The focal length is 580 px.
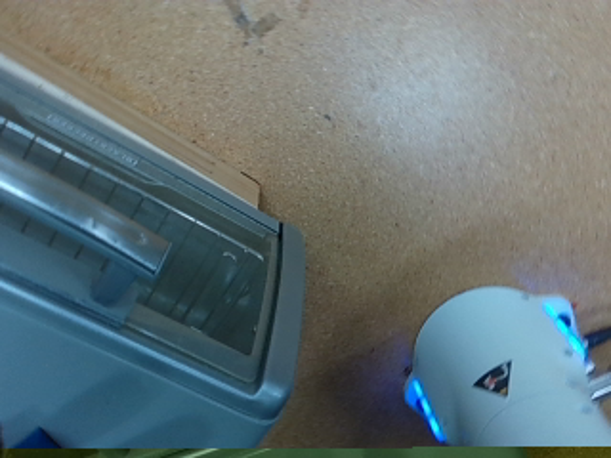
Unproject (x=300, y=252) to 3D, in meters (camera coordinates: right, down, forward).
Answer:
(-0.011, 0.018, 0.424)

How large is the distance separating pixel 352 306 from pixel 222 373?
280 mm

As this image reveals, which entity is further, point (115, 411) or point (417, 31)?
point (417, 31)

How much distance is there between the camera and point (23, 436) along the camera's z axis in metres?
0.30

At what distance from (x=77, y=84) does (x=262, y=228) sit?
17.9cm

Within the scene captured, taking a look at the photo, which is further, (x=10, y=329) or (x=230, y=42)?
(x=230, y=42)

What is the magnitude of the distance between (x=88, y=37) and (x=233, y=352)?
0.29m

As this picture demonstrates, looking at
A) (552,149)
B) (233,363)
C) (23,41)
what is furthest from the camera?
(552,149)

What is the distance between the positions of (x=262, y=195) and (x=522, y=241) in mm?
250

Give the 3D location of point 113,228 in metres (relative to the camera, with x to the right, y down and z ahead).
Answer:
(-0.089, 0.000, 0.259)

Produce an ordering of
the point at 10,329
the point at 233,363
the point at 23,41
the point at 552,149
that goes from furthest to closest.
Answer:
the point at 552,149, the point at 23,41, the point at 233,363, the point at 10,329

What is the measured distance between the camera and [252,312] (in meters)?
0.37

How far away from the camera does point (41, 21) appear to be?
0.46m

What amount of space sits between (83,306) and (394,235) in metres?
0.32

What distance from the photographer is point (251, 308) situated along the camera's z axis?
0.38m

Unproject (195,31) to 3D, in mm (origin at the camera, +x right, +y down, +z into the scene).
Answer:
(-95, -156, 466)

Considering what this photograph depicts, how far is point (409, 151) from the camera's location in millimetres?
517

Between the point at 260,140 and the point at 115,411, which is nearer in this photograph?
the point at 115,411

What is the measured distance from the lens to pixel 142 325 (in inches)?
11.55

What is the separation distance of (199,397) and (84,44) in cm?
30.9

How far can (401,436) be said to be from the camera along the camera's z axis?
2.080 ft

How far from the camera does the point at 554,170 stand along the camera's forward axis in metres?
0.53

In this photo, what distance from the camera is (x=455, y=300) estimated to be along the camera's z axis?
568 millimetres
